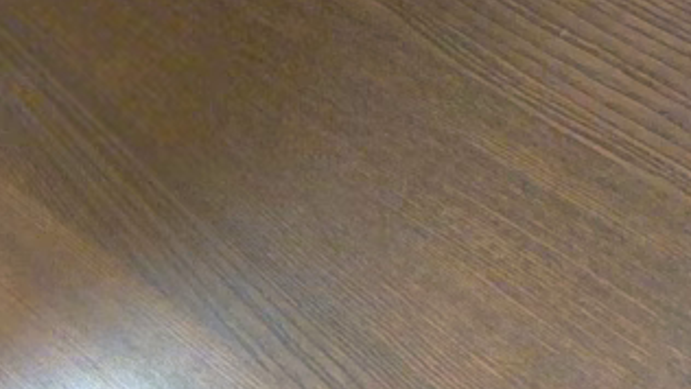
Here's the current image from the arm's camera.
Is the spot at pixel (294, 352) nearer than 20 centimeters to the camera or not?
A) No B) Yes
A
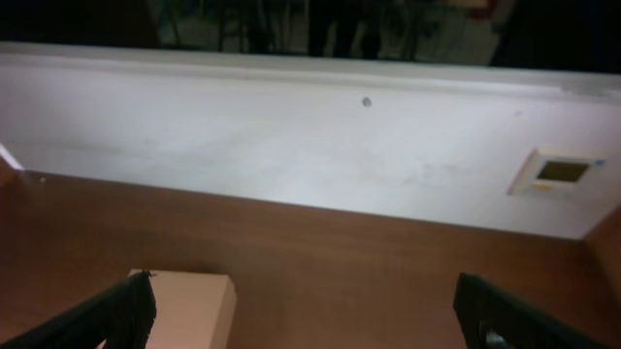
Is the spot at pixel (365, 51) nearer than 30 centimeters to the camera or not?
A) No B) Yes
A
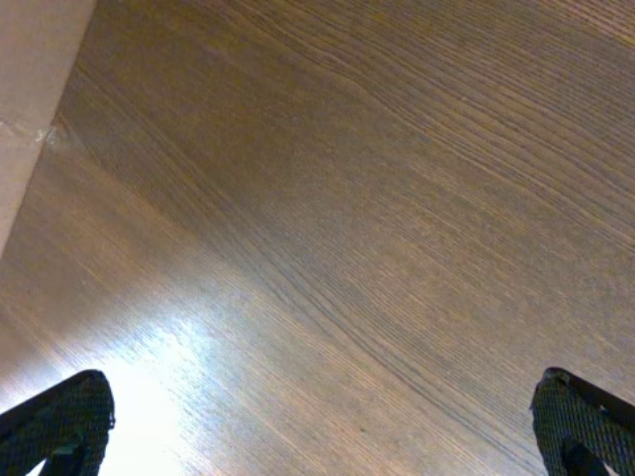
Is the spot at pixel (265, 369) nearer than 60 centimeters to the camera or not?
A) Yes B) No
A
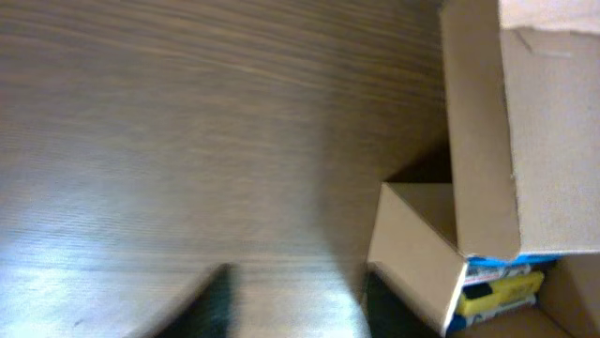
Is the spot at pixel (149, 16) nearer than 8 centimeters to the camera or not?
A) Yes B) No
B
